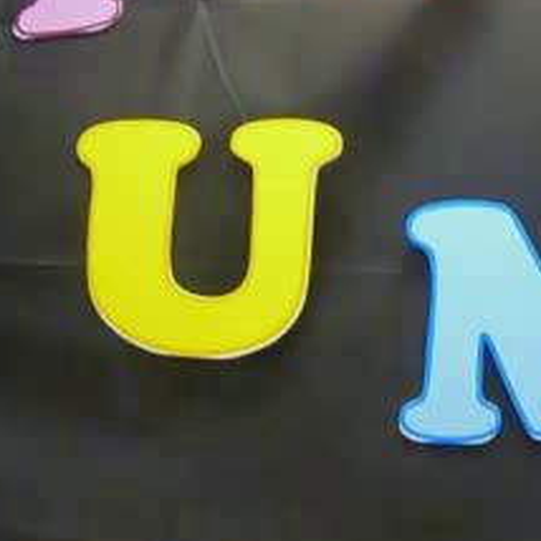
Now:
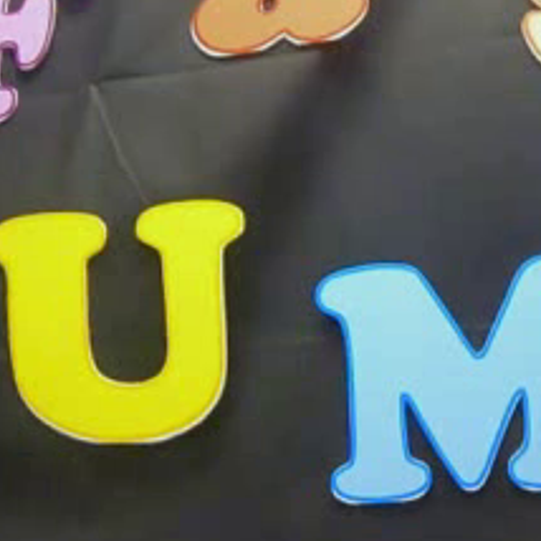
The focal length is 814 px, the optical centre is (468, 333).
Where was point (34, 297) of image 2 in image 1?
[118, 202]
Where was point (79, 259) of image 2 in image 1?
[169, 167]
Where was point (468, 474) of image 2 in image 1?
[539, 422]
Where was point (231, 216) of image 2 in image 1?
[329, 138]
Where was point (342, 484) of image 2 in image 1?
[410, 420]
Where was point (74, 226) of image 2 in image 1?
[167, 134]
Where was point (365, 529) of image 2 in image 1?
[426, 470]
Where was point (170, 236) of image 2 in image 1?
[265, 152]
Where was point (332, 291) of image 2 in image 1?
[423, 224]
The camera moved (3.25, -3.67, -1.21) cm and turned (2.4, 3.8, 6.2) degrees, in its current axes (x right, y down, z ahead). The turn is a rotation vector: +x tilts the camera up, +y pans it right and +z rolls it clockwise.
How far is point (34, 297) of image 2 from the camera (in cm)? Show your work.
Same point in image 1: (118, 202)
Lens distortion: too large to triangulate
Depth by eye ≈ 89.3 cm
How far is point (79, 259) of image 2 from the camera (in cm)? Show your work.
Same point in image 1: (169, 167)
Lens distortion: too large to triangulate
Depth by eye ≈ 90.3 cm
